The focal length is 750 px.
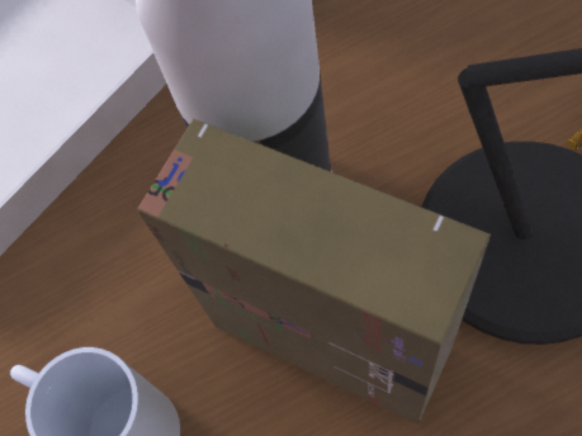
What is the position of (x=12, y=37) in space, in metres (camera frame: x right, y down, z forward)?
(-0.255, -0.165, 0.682)

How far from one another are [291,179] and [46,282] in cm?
29.3

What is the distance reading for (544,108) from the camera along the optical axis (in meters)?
0.596

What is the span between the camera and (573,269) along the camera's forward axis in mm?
521

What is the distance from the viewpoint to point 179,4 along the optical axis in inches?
13.70

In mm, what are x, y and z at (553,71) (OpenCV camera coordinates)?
(123, -68, 362)

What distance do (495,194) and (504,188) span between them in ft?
0.268

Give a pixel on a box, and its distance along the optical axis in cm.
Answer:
(316, 265), 34.6 cm

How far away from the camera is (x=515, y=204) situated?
0.489m

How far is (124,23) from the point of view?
67.4 centimetres

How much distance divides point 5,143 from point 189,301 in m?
0.222

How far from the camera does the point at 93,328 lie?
55.7 cm

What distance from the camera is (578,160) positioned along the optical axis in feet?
1.820

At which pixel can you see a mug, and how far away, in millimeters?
(97,415), 525 millimeters

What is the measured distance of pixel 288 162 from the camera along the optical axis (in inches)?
14.59

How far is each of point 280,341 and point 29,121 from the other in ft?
1.033
